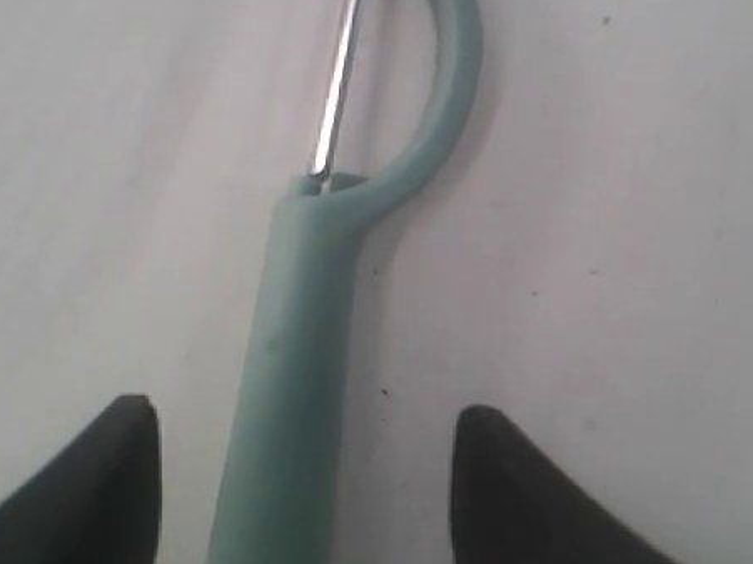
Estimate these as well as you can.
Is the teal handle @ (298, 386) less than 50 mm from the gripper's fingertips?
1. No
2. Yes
2
